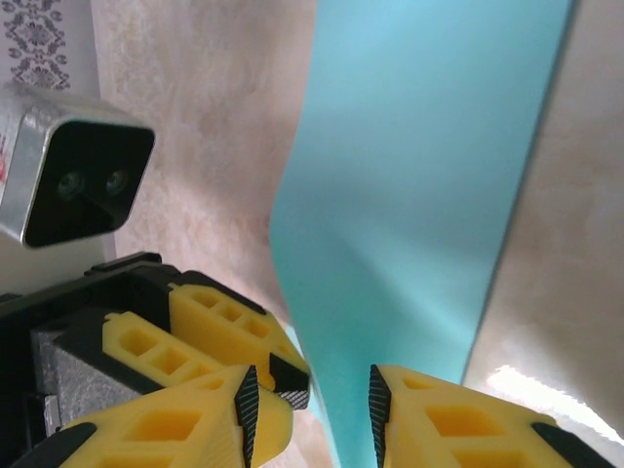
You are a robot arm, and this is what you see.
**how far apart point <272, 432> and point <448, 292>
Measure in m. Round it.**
That's roughly 0.07 m.

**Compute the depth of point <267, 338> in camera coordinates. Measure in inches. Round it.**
That's 6 in.

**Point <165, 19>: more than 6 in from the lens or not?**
Yes

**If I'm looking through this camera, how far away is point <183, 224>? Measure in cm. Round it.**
It's about 32 cm away.

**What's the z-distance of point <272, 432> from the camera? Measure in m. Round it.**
Around 0.12 m.

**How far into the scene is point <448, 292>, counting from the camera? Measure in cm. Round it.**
Close to 12 cm.

